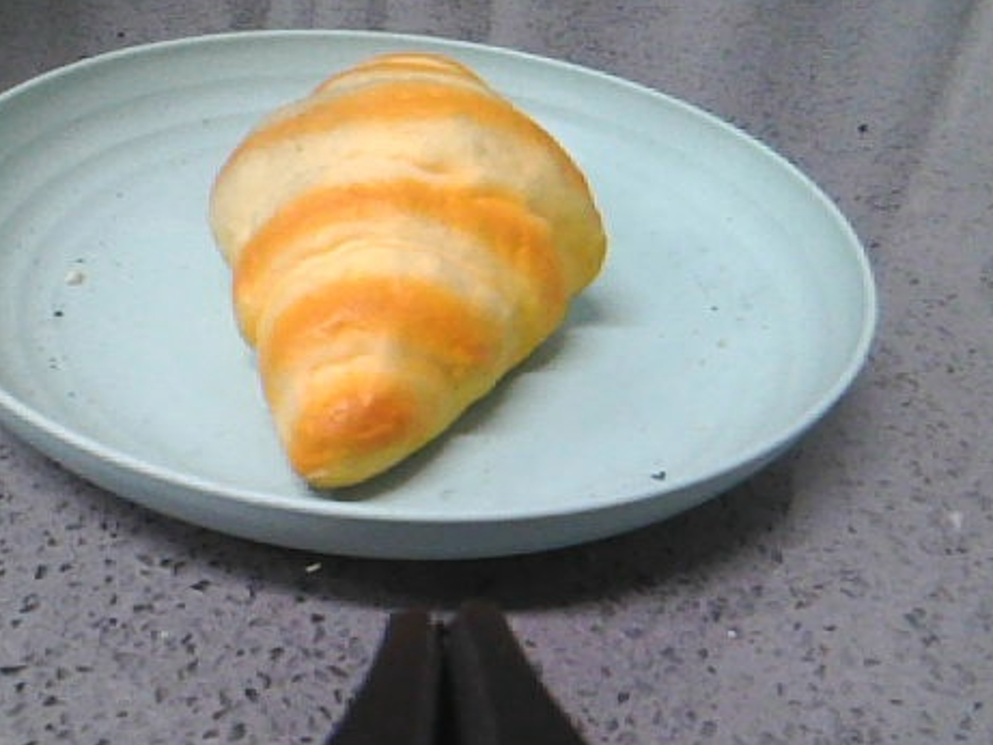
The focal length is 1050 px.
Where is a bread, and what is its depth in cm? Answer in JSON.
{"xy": [408, 231], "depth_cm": 19.4}
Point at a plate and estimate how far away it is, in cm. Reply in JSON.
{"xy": [63, 274], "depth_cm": 23.4}
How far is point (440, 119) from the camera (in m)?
0.205
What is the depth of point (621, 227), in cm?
27.6
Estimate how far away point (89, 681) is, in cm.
15.7
